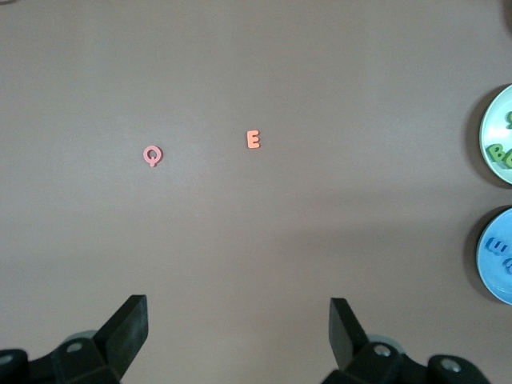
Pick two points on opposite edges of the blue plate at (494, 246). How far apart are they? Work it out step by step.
Physical span ≈ 14.5 cm
Opposite edges: (494, 218), (494, 295)
Apparent span = 295 − 218 = 77 px
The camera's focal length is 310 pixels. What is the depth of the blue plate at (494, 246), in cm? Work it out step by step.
Distance from the camera = focal length × physical span / apparent span = 310 × 14.5 / 77 = 58.4 cm
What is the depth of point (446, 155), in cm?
58.4
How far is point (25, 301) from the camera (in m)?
0.596
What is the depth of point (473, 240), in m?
0.596
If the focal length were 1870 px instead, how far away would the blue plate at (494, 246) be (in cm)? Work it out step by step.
Distance from the camera = focal length × physical span / apparent span = 1870 × 14.5 / 77 = 352.1 cm
